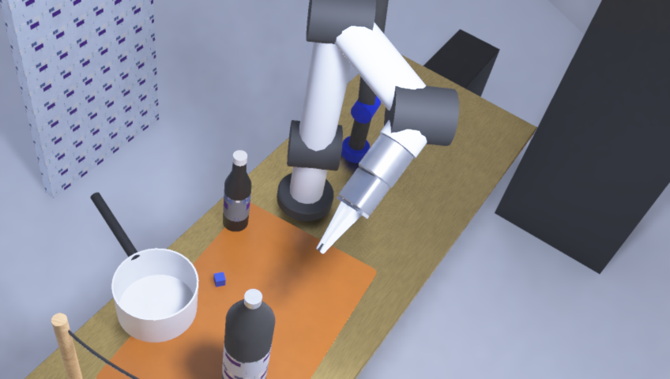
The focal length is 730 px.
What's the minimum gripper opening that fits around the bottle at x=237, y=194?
Best guess: 6 cm.
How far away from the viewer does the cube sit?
Roughly 158 cm from the viewpoint.
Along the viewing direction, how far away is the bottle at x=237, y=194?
About 159 cm from the camera.
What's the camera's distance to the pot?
That's 156 cm.
